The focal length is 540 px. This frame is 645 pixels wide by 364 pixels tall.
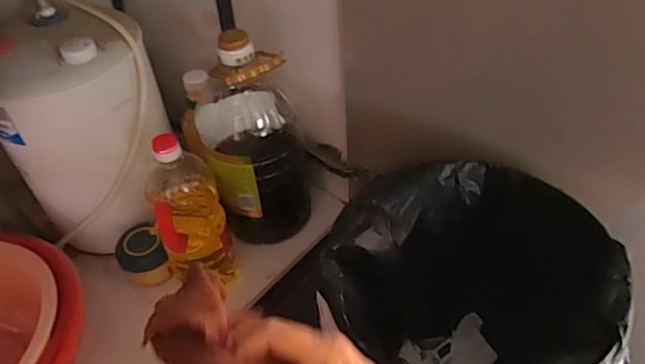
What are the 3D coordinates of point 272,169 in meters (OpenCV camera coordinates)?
(-0.075, -0.019, 0.805)

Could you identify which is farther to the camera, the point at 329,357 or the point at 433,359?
the point at 433,359

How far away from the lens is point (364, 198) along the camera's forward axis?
0.592m

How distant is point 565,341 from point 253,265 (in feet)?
1.702

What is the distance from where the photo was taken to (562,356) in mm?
498

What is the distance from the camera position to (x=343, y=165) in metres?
0.885

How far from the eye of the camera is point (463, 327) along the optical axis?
0.725m

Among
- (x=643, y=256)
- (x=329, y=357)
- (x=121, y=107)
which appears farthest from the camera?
(x=121, y=107)

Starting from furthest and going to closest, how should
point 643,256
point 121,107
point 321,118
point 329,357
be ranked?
point 321,118 → point 121,107 → point 643,256 → point 329,357

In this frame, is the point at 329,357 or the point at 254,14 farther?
the point at 254,14

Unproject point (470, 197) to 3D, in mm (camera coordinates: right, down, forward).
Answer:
(174, 18, 633)

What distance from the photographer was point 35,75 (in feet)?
2.295

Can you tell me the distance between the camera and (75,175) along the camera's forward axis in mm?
789

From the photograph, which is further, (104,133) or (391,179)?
(104,133)

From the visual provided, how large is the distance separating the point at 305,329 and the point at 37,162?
1.964ft

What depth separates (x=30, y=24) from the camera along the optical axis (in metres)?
0.819

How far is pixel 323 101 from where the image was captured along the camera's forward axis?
2.655 ft

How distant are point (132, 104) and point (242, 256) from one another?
30.9 centimetres

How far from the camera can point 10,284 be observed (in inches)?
30.06

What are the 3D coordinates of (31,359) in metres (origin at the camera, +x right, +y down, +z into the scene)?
(-0.328, 0.200, 0.604)

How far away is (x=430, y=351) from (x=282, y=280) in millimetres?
260

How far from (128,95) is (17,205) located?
1.059ft

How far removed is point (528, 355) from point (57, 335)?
0.537m
